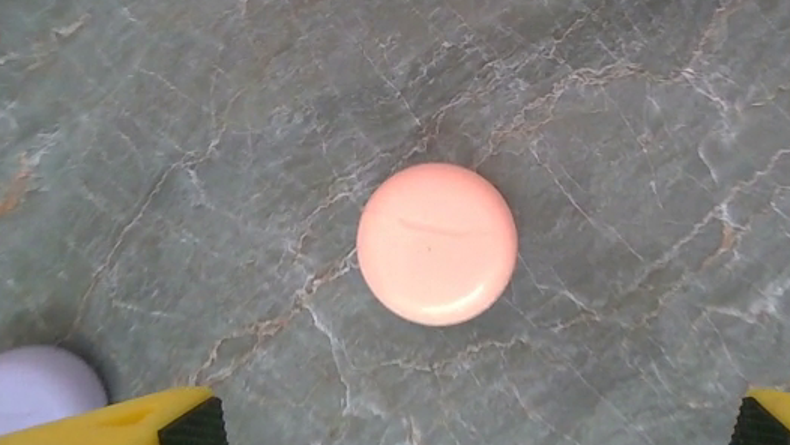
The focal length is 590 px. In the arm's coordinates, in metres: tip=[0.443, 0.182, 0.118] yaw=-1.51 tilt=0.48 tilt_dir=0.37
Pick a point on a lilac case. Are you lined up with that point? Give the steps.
Lilac case: at (41, 388)
Going straight down, the gripper lands at: (525, 302)
Error right in the picture ≈ -0.156 m
Error up in the picture ≈ -0.028 m
Picture right, in the arm's axes = (cos(yaw), sin(yaw)) = (cos(-1.51), sin(-1.51)) = (0.061, -0.998)
Picture up, in the arm's axes = (-sin(yaw), cos(yaw)) = (0.998, 0.061)
Move = error right × picture right + error up × picture up = -0.156 × (0.061, -0.998) + (-0.028) × (0.998, 0.061) = (-0.037, 0.154) m
New position = tip + move = (0.443, 0.182) + (-0.037, 0.154) = (0.406, 0.336) m
Length of the move = √((-0.037)² + 0.154²) = 0.158 m
Lined up (within 0.02 m)? 0.158 ≥ 0.02, so no
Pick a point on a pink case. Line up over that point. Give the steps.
Pink case: at (437, 244)
Going straight down, the gripper lands at: (525, 302)
Error right in the picture ≈ -0.024 m
Error up in the picture ≈ 0.021 m
Picture right, in the arm's axes = (cos(yaw), sin(yaw)) = (cos(-1.51), sin(-1.51)) = (0.061, -0.998)
Picture up, in the arm's axes = (-sin(yaw), cos(yaw)) = (0.998, 0.061)
Move = error right × picture right + error up × picture up = -0.024 × (0.061, -0.998) + 0.021 × (0.998, 0.061) = (0.019, 0.025) m
New position = tip + move = (0.443, 0.182) + (0.019, 0.025) = (0.462, 0.207) m
Length of the move = √(0.019² + 0.025²) = 0.031 m
Lined up to begin with (within 0.02 m)? 0.031 ≥ 0.02, so no
